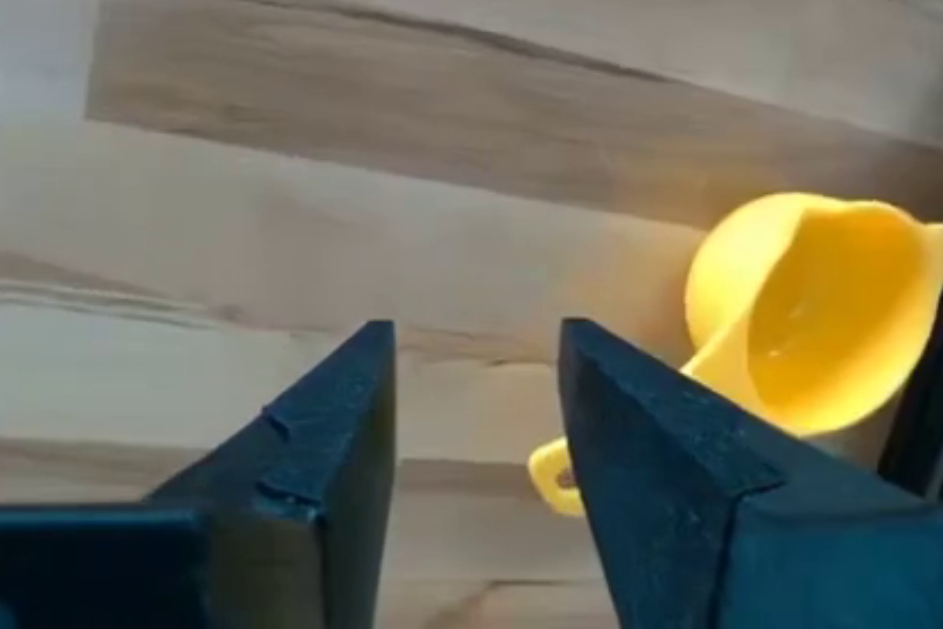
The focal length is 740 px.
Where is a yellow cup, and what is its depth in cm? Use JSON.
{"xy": [817, 270], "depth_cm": 23.2}
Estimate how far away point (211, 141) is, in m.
0.195
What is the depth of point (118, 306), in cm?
19.7
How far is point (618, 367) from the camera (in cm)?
8.7
